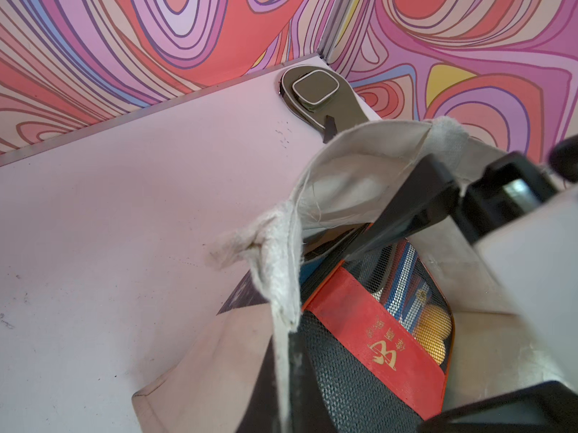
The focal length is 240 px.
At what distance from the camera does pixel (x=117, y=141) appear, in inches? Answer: 16 in from the camera.
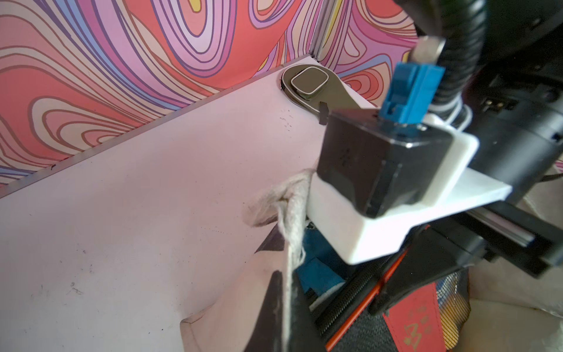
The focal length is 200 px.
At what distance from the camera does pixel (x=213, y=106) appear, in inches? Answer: 21 in from the camera.
